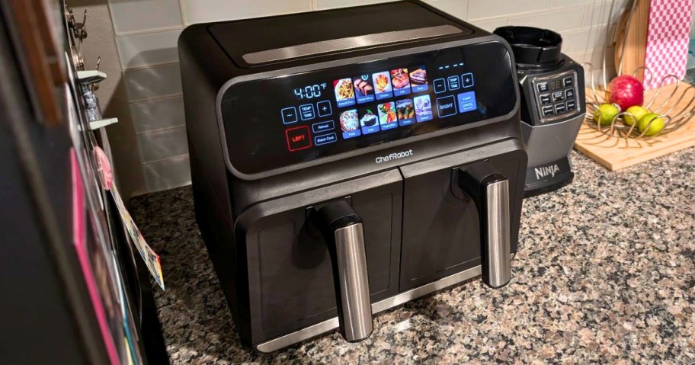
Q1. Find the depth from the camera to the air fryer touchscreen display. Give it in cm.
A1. 88.2

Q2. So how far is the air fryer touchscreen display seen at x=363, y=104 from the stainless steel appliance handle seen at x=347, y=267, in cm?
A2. 17.8

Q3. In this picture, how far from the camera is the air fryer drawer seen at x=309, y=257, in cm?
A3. 90.0

